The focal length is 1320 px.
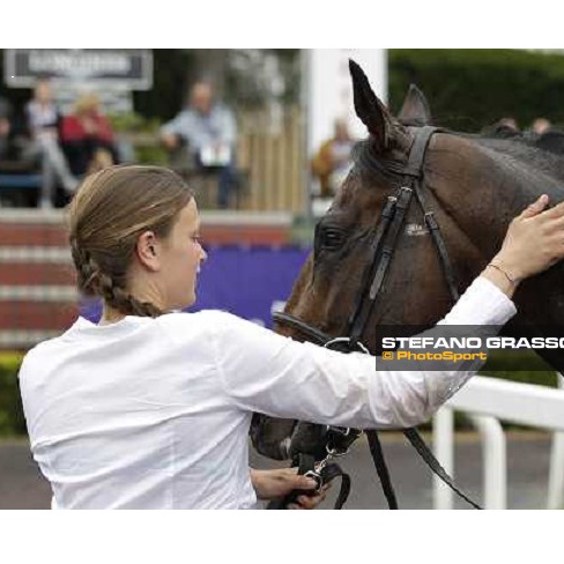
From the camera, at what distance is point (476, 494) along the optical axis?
25.4 feet

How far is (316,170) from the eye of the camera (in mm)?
10456

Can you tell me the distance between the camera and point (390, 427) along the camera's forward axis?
2443 millimetres

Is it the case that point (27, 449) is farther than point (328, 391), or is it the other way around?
point (27, 449)

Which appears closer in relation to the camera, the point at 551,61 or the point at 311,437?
the point at 311,437

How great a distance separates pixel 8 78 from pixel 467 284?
38.4 feet

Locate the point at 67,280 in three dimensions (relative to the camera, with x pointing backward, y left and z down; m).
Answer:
(-11.08, 1.79, -0.01)

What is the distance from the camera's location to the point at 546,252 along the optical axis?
2713 mm

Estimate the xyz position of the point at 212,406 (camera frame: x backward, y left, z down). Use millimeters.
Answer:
(-2331, 123, 218)

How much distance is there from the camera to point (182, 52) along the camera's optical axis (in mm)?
18476

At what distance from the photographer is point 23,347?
11.6 m

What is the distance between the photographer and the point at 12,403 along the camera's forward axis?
1085 cm

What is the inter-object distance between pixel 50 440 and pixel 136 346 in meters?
0.27

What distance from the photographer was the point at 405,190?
2968mm

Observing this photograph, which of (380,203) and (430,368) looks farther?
(380,203)

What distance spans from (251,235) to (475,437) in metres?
2.60

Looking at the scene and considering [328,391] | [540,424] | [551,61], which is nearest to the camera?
[328,391]

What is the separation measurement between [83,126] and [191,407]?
1001cm

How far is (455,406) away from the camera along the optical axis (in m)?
5.58

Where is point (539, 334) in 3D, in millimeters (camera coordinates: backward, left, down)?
(-3017, -588, 120)

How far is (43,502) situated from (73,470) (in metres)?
5.61

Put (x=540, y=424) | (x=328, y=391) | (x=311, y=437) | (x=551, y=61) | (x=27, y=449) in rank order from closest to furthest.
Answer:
1. (x=328, y=391)
2. (x=311, y=437)
3. (x=540, y=424)
4. (x=27, y=449)
5. (x=551, y=61)

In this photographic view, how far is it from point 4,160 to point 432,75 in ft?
14.9
